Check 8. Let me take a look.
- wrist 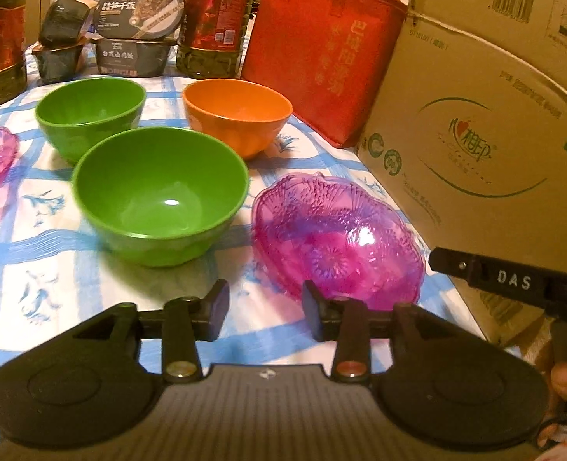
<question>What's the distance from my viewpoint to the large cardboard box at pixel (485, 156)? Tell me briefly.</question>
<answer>Roughly 26.9 centimeters.</answer>
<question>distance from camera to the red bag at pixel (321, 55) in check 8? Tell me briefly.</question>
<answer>Close to 43.4 centimeters.</answer>
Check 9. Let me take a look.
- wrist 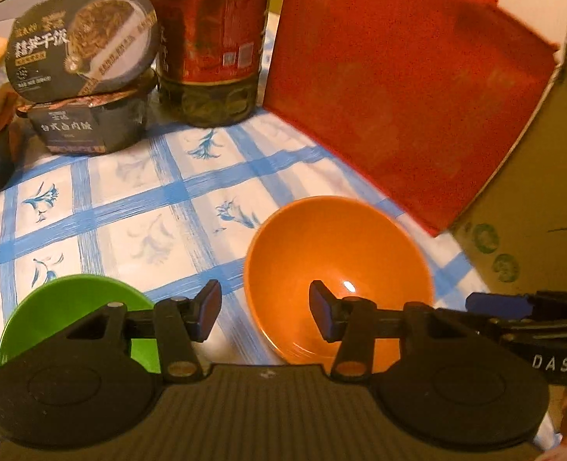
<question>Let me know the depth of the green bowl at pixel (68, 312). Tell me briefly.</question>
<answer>Approximately 16.6 centimeters.</answer>
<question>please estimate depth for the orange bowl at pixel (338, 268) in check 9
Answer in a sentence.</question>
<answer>That's 25.4 centimeters.</answer>
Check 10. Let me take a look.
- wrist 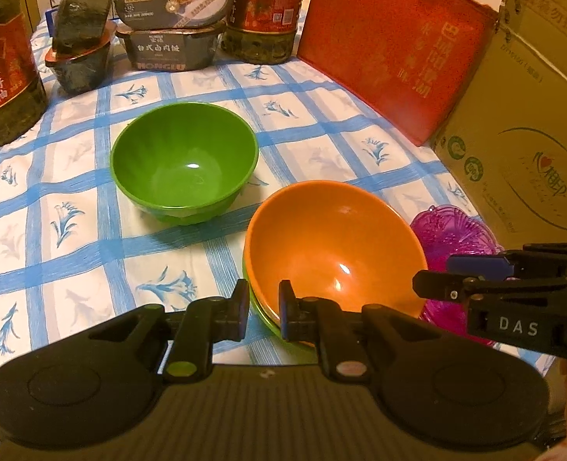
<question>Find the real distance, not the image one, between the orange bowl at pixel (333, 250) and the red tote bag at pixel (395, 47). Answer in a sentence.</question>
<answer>I'd say 35.9 centimeters.</answer>
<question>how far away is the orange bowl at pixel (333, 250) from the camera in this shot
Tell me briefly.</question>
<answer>Roughly 26.8 centimeters.</answer>
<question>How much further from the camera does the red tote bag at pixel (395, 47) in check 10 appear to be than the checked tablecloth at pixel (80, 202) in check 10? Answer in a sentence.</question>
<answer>That's about 9.0 centimeters.</answer>
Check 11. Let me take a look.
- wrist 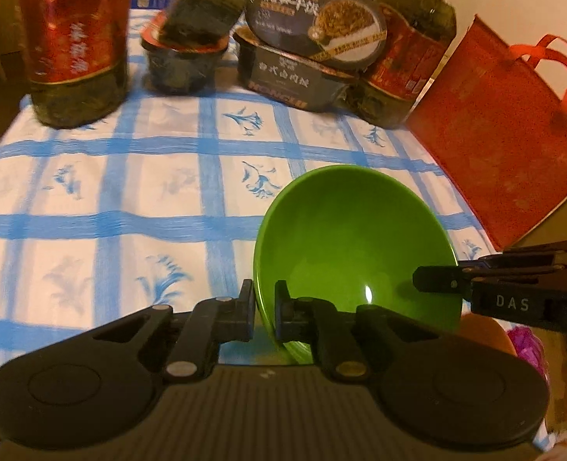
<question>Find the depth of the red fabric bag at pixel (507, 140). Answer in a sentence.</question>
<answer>It's roughly 36.2 centimeters from the lens.</answer>
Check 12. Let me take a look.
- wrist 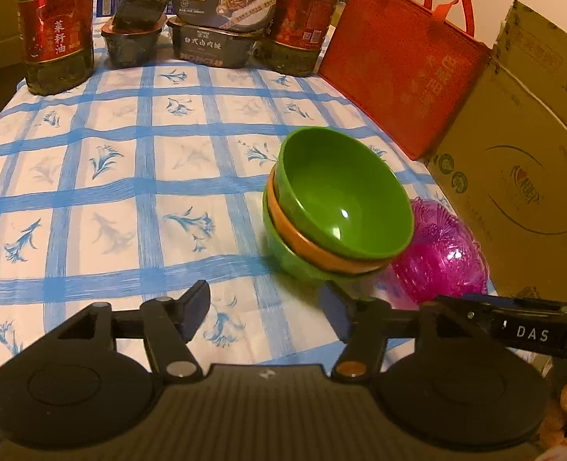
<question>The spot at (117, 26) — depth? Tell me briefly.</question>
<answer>About 37.9 centimeters from the camera.</answer>
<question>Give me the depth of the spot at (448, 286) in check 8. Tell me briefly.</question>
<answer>32.5 centimeters from the camera.</answer>
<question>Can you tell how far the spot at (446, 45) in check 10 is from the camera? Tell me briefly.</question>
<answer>Somewhere near 31.3 centimeters.</answer>
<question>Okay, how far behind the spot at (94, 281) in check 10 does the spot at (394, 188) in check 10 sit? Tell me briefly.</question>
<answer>Around 14.2 centimeters deeper.</answer>
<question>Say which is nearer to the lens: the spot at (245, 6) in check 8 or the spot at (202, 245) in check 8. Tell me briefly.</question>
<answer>Should be the spot at (202, 245) in check 8.</answer>
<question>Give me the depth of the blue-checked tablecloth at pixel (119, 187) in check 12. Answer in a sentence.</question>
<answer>Its depth is about 31.2 centimeters.</answer>
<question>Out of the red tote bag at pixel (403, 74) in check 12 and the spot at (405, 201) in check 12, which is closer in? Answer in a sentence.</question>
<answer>The spot at (405, 201) in check 12 is closer to the camera.</answer>
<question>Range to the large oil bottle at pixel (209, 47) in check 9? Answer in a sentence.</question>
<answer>The large oil bottle at pixel (209, 47) in check 9 sits about 28.5 centimeters away.</answer>
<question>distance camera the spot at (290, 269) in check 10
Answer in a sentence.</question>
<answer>The spot at (290, 269) in check 10 sits about 25.4 centimeters away.</answer>
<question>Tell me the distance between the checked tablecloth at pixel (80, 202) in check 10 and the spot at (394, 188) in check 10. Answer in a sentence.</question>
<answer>It's about 41.9 centimeters.</answer>
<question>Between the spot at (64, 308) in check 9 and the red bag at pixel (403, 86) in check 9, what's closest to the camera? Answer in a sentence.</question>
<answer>That's the spot at (64, 308) in check 9.</answer>
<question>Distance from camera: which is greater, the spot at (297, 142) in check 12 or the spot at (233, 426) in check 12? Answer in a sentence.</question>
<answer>The spot at (297, 142) in check 12 is more distant.</answer>
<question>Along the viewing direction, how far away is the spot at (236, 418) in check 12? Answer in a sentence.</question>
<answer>I'd estimate 4.7 centimeters.</answer>
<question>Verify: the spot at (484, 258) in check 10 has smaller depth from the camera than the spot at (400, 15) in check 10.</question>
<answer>yes</answer>
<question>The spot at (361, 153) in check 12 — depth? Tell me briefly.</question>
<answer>About 30.7 centimeters.</answer>
